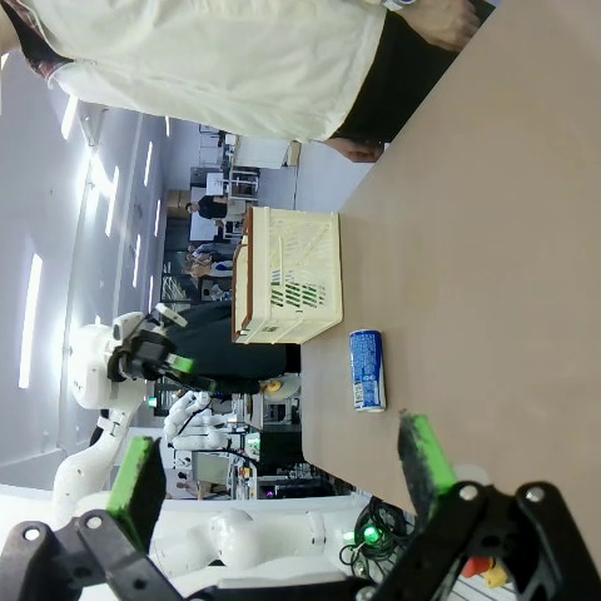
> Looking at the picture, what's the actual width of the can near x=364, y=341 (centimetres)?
5.1 cm
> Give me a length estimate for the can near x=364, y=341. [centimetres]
13.5 cm
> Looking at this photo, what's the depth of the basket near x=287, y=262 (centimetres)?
95.2 cm
